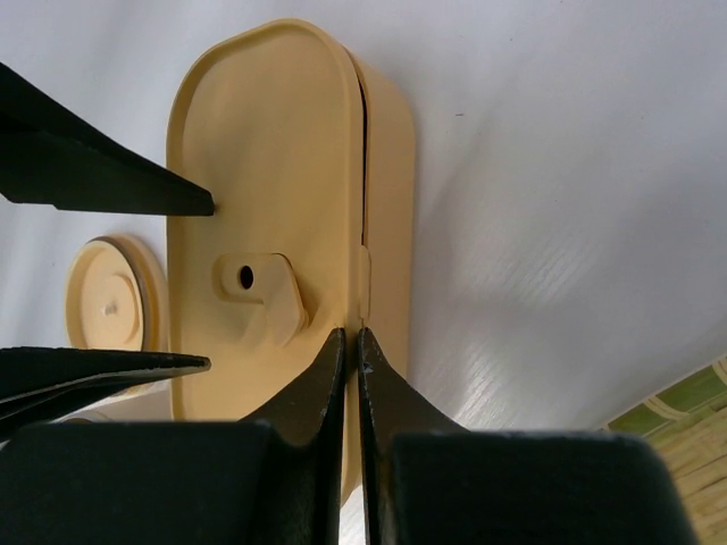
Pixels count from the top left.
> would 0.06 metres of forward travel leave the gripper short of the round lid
yep
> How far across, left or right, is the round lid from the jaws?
left 0.163 metres
